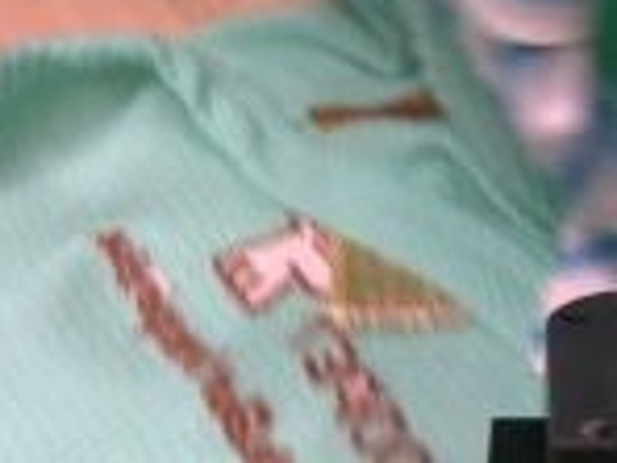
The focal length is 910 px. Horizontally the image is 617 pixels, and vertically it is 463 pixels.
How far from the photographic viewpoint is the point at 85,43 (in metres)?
0.210

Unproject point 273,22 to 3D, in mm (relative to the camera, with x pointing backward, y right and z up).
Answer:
(-217, -6, 47)

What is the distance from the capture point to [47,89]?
20.6 cm

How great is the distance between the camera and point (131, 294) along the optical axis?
0.175m

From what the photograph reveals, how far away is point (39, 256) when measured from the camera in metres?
0.185

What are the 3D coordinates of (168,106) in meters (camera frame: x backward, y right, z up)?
(-0.205, -0.027, 0.026)

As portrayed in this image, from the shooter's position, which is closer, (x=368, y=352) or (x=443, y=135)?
(x=368, y=352)

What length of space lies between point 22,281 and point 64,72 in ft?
0.160

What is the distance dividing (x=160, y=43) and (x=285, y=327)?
0.252 feet

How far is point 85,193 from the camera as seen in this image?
19.4cm

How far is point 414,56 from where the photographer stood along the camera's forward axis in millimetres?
199

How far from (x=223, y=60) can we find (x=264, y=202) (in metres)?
0.042

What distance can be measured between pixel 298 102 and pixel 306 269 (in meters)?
0.044

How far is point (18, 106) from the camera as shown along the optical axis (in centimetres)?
20.4

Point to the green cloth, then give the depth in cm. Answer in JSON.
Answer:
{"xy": [68, 427], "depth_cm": 16.0}

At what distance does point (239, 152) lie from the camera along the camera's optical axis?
19.2 centimetres
